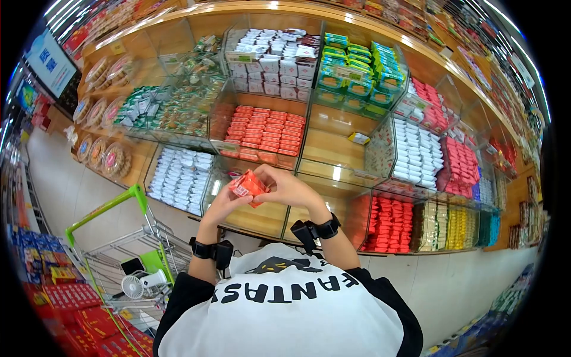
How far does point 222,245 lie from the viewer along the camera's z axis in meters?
0.357

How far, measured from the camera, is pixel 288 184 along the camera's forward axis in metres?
0.343

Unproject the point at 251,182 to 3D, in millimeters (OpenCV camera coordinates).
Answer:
(-49, 24, 361)

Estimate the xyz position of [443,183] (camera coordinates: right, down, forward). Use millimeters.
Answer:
(642, 51, 478)

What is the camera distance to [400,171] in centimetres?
48.5

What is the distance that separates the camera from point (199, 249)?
1.123 ft

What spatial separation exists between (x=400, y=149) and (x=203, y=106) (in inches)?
26.24

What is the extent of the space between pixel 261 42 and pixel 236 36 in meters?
0.118

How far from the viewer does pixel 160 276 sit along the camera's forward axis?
1.676ft

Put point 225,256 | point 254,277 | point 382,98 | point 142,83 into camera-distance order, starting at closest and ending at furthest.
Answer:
point 254,277, point 225,256, point 382,98, point 142,83

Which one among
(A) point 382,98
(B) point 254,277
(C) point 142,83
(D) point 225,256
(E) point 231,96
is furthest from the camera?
(C) point 142,83

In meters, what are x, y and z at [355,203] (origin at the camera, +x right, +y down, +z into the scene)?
(0.341, 0.148, 0.729)

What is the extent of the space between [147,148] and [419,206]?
4.765 feet

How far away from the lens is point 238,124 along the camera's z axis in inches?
26.91

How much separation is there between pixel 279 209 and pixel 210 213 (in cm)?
46.0

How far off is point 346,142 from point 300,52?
443 millimetres

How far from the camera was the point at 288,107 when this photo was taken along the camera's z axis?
2.337 feet

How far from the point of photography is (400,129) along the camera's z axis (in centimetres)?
53.2

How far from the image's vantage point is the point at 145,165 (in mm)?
856

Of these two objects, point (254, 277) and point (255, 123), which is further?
point (255, 123)

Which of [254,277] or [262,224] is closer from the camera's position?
[254,277]

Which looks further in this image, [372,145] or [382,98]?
[372,145]

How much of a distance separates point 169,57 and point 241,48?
0.284 meters
